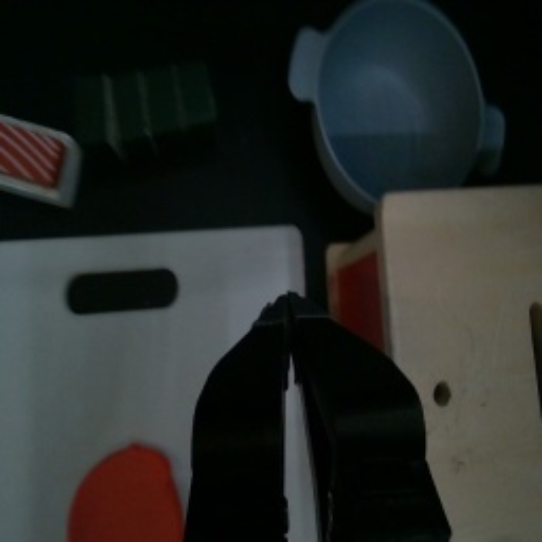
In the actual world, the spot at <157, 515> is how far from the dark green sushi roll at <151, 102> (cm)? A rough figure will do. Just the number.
24
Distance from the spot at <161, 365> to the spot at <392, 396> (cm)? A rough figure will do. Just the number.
22
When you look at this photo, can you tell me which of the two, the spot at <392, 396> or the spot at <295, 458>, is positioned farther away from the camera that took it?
spot at <295, 458>
